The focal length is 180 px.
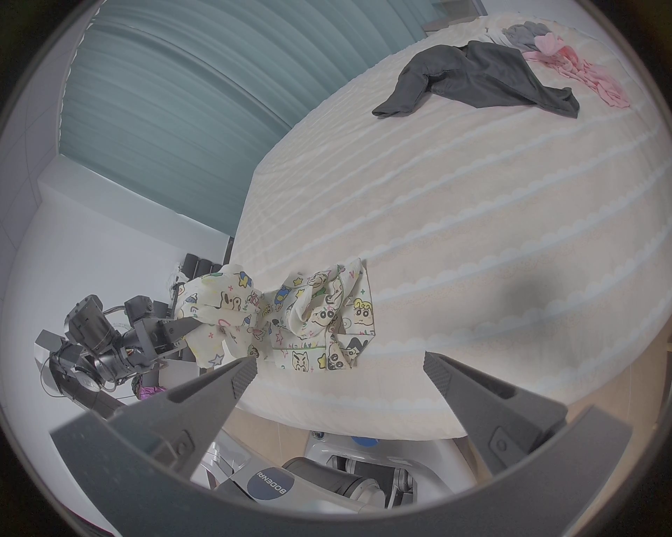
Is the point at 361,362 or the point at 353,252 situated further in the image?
the point at 353,252

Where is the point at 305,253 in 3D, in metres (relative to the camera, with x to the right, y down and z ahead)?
(-0.071, -0.035, 0.423)

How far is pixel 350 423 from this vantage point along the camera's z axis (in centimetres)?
22.4

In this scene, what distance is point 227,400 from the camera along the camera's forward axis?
0.202 feet

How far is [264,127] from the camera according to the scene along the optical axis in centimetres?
121.4

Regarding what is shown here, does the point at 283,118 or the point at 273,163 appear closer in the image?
the point at 273,163

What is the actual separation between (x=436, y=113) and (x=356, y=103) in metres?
0.43

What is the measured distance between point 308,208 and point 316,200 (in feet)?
0.11

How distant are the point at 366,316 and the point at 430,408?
0.504 ft

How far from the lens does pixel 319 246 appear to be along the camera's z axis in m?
0.40

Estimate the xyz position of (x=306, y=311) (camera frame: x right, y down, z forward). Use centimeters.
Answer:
(-4.7, 7.1, 29.2)

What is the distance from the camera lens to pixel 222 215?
2.06 metres

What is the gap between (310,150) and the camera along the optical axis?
0.64 m

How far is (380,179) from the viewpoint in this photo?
1.140 feet

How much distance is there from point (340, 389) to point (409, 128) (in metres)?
0.55

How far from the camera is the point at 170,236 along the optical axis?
5.572 feet

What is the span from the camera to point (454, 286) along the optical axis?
0.20m

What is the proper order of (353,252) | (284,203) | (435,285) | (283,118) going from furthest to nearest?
(283,118), (284,203), (353,252), (435,285)

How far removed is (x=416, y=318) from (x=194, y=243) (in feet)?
8.51

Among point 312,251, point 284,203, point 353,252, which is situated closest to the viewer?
point 353,252

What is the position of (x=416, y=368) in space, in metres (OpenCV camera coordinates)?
(0.102, 0.126, 0.199)

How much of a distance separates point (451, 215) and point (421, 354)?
19.9 cm

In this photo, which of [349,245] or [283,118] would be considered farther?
[283,118]
